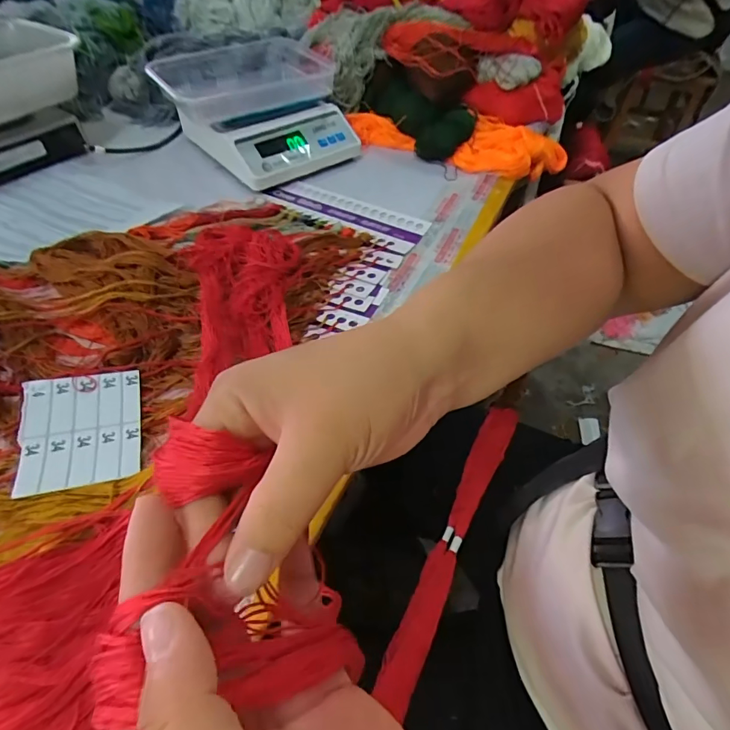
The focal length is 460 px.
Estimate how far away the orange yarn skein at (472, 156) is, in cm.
72.2
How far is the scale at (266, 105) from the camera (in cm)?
71.3
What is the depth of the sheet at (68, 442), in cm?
35.7
